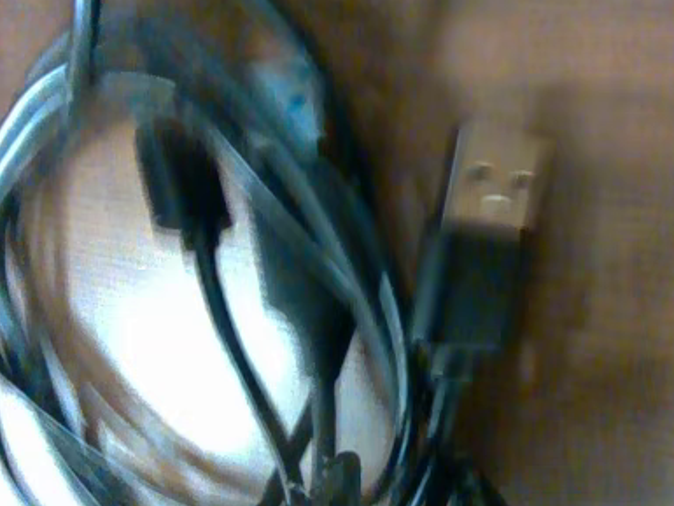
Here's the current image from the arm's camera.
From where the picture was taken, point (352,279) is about 8.7 cm away.
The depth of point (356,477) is 8.4 cm.
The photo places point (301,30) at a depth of 9.4 cm.
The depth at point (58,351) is 15.3 cm.
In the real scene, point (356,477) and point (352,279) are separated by 3.0 cm, point to point.
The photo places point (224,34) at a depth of 10.3 cm.
